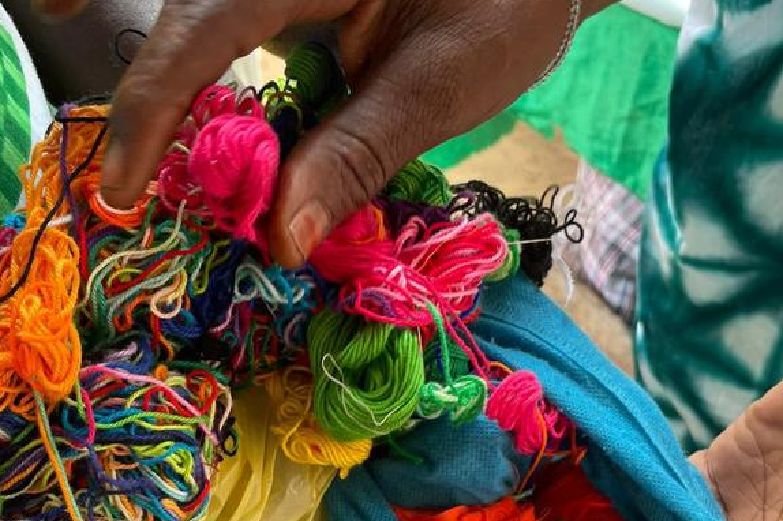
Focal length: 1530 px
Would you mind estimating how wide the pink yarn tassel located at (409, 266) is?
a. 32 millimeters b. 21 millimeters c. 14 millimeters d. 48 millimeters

a

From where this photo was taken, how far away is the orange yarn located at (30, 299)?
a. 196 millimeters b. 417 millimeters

b

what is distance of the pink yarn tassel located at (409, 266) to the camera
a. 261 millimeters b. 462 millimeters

b

